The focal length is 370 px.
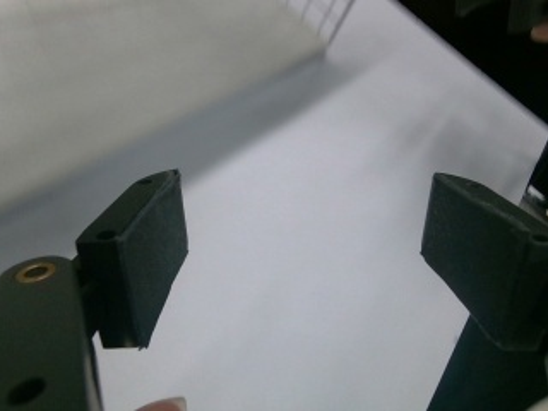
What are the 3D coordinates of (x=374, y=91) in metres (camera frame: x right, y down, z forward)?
(0.114, -0.129, 0.420)

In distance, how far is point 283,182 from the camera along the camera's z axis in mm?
303

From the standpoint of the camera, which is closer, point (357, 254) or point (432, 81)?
point (357, 254)

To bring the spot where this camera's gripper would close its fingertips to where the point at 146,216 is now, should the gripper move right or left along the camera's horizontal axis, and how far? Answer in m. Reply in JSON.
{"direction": "left", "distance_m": 0.035}

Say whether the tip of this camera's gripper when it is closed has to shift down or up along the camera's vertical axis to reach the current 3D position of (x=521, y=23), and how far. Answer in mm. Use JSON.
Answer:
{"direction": "up", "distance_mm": 114}

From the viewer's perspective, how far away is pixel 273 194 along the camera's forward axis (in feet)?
0.962

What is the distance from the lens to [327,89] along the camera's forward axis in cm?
39.1

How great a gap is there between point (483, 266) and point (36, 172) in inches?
9.45

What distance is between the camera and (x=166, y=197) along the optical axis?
0.317ft

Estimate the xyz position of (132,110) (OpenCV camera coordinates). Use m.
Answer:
(-0.103, -0.069, 0.272)

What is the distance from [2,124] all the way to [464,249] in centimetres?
26.4

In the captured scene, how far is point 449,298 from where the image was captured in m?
0.302

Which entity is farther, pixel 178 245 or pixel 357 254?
pixel 357 254

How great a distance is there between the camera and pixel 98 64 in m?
0.280

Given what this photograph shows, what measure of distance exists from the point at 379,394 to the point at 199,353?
0.120m

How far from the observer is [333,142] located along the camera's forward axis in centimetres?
35.0

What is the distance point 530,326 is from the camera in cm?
7.5

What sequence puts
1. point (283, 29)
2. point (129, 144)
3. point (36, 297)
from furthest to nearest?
point (283, 29) > point (129, 144) > point (36, 297)

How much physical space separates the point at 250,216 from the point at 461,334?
0.625 ft

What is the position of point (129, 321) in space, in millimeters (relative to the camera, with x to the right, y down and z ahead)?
(-30, 24, 77)

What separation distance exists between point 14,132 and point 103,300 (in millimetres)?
210

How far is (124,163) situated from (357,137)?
0.219 metres

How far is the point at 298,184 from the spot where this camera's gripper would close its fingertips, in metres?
0.202

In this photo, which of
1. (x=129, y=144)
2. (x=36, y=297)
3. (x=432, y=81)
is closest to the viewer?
(x=36, y=297)

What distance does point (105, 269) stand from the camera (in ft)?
0.240

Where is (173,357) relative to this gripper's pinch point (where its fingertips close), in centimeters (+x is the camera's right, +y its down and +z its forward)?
(-6.3, 9.0, 10.2)

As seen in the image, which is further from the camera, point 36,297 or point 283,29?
point 283,29
